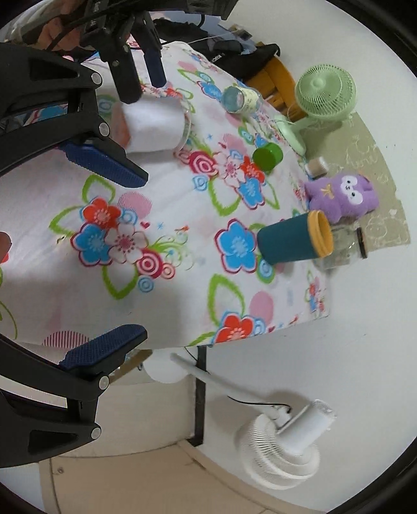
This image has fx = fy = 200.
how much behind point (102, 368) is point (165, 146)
5.1 in
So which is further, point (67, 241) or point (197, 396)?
point (197, 396)
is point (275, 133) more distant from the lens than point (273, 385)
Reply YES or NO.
NO
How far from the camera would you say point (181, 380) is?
36.7 in
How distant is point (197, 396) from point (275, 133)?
50.1 in
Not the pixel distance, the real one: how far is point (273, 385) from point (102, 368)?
28.5 in
